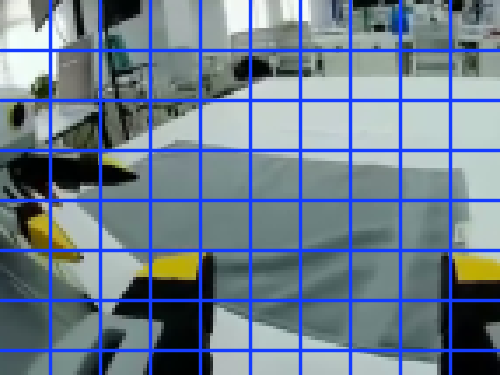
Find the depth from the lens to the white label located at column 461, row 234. 30.4 cm
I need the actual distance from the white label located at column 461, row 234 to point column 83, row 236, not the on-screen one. 59.2 cm
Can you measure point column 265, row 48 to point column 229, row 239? 299.3 cm
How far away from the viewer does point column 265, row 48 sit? 297.7 cm
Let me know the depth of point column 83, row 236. 48.8 cm
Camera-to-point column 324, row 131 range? 68.1 cm
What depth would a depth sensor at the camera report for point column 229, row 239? 41.8 cm
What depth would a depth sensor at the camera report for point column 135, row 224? 49.3 cm
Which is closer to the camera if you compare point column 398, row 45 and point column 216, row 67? Point column 398, row 45
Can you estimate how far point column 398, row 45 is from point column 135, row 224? 276.7 cm
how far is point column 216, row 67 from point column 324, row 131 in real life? 336.0 cm
